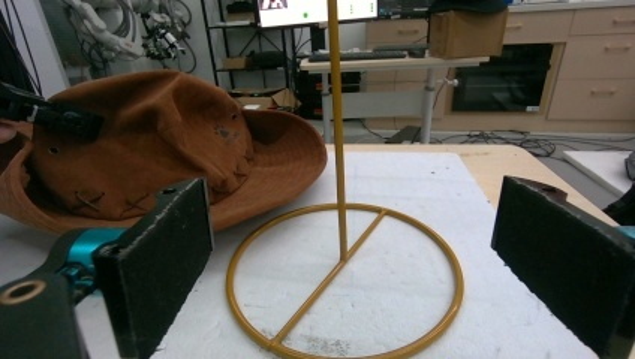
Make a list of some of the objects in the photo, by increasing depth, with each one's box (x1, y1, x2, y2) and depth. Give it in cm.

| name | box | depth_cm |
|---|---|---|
| cardboard box | [430, 9, 508, 58] | 130.1 |
| black keyboard | [309, 51, 407, 63] | 151.6 |
| white standing desk | [300, 57, 488, 144] | 191.0 |
| wooden drawer cabinet | [571, 7, 635, 36] | 205.7 |
| wooden drawer cabinet | [560, 34, 635, 79] | 214.0 |
| wooden drawer cabinet | [503, 10, 574, 43] | 214.2 |
| wooden drawer cabinet | [548, 79, 635, 121] | 229.5 |
| wooden drawer cabinet | [365, 19, 427, 48] | 232.6 |
| cardboard box | [229, 88, 301, 111] | 263.4 |
| cardboard box | [226, 12, 255, 22] | 300.5 |
| cardboard box | [223, 57, 250, 70] | 301.2 |
| black metal shelf | [201, 0, 295, 88] | 317.0 |

